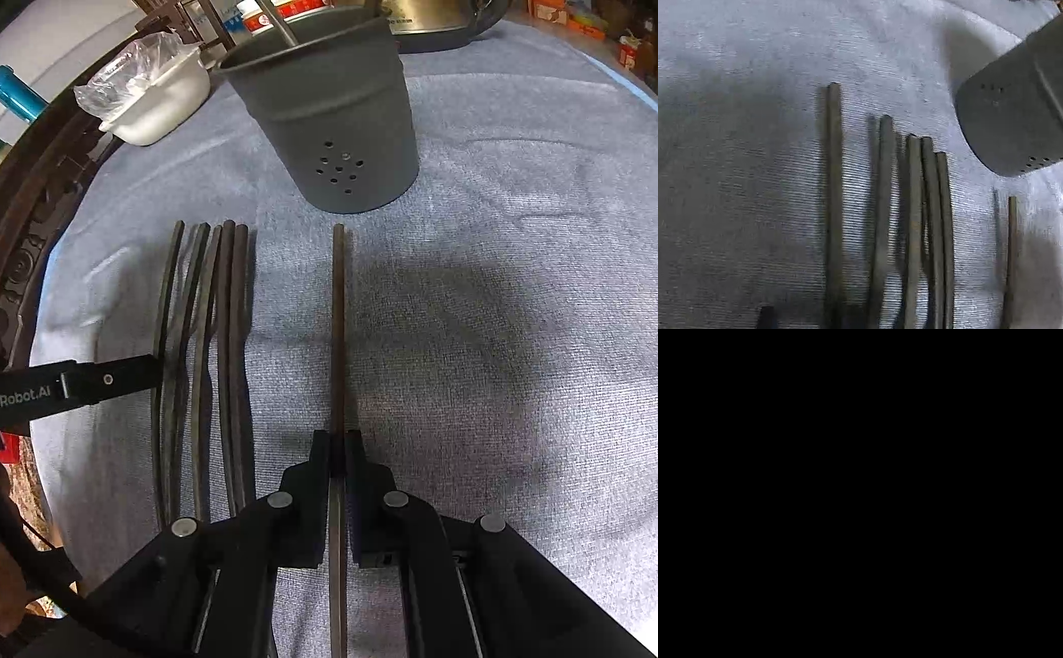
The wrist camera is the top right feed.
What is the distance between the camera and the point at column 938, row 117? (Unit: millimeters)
About 159 mm.

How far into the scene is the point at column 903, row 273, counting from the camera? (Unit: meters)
About 0.124 m.

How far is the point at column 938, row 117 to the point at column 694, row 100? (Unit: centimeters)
About 11.7 cm.

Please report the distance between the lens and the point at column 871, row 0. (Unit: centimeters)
About 17.1 cm.

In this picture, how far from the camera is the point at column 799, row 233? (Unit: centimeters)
About 11.1 cm.

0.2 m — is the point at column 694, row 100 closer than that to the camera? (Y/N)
Y.

